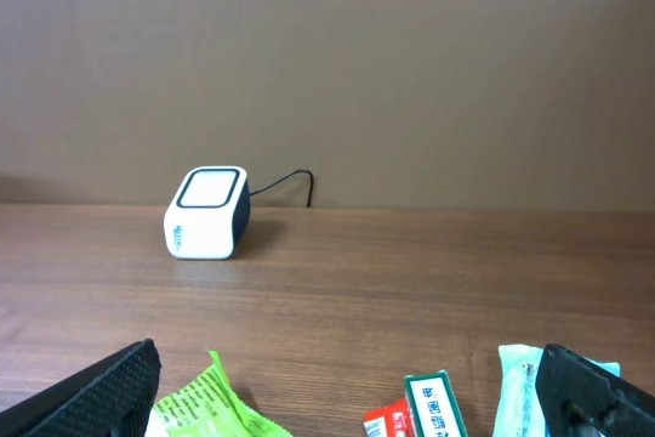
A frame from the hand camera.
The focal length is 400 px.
Q1. Is the green bag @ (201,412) still farther away than 30 cm along the line the tool tip is pointing?
A1. no

Q2. Tell me whether the red packet is left or right of the end effector.
A2. right

Q3. To get my fingers lined up with the green bag, which way and how far do I move sideways? Report lengths in cm.
A3. left: 10.0 cm

Q4. If the gripper moves 20 cm in the direction it points, is it still short of the red packet, or not?
A4. no

